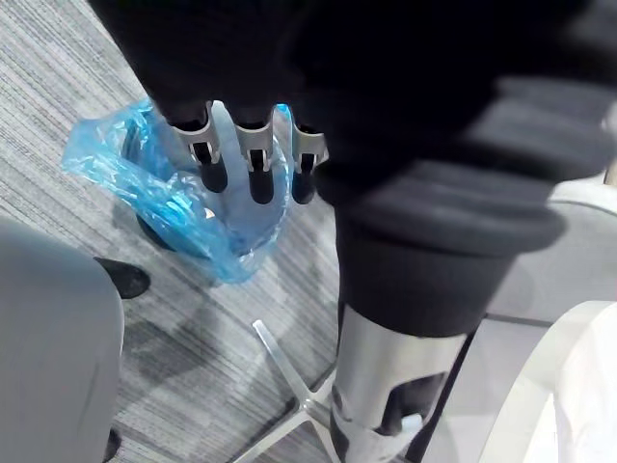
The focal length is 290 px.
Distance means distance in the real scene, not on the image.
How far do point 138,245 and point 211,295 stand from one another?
0.549ft

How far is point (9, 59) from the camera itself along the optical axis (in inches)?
17.57

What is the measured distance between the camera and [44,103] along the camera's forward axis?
0.471 meters

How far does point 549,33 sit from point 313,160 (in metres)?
0.099

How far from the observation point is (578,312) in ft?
0.762

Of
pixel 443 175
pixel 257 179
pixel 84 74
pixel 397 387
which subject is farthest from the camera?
pixel 84 74

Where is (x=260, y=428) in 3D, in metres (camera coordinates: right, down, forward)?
(-0.123, 0.421, 0.659)

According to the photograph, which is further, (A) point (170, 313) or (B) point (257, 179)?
(A) point (170, 313)

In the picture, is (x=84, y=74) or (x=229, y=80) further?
(x=84, y=74)

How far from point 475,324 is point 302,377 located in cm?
71.7

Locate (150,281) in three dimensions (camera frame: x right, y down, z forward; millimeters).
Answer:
(-309, 74, 548)

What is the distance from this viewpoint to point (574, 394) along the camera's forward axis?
17.7 cm

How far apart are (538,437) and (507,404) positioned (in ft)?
0.087

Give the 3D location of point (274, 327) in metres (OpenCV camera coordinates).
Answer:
(-0.096, 0.199, 0.676)

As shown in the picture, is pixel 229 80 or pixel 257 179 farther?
pixel 257 179

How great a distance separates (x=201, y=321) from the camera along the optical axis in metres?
0.596

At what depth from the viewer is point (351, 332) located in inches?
3.19

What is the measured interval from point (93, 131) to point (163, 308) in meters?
0.359

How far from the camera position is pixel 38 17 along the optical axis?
1.521 feet

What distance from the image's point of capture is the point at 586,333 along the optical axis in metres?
0.205

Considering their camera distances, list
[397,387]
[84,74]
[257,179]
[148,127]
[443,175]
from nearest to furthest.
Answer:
[443,175], [397,387], [257,179], [148,127], [84,74]

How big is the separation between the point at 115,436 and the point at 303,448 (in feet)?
1.325

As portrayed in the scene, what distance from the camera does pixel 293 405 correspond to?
70.1 centimetres
